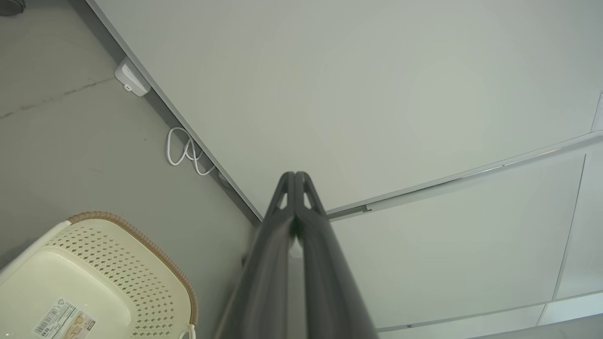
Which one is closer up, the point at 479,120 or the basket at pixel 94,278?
basket at pixel 94,278

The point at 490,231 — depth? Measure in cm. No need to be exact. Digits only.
96

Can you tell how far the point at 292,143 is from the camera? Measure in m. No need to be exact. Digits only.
0.77

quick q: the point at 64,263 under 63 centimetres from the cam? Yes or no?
Yes

